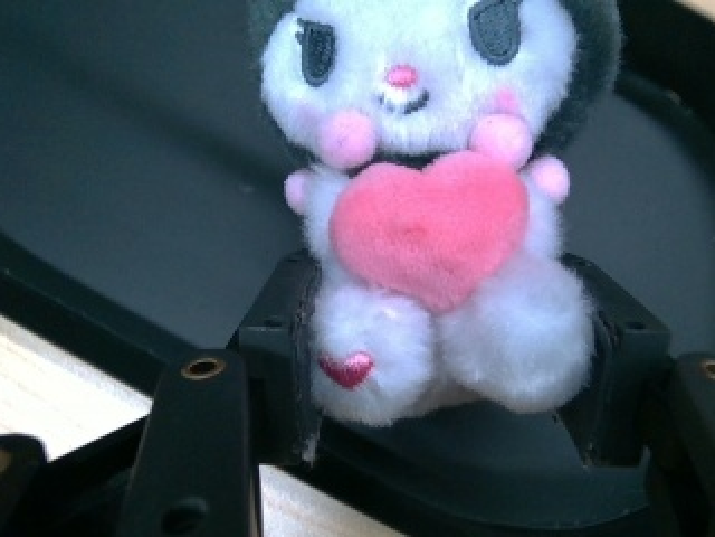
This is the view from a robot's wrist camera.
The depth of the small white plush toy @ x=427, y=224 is 61 mm.
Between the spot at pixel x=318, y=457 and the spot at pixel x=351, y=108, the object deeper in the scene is the spot at pixel x=318, y=457.
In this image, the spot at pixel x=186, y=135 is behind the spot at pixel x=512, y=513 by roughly 24 mm.
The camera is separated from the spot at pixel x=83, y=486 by 65 mm.
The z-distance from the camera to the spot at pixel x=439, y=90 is 67 mm.
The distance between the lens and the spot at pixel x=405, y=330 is 64 mm.
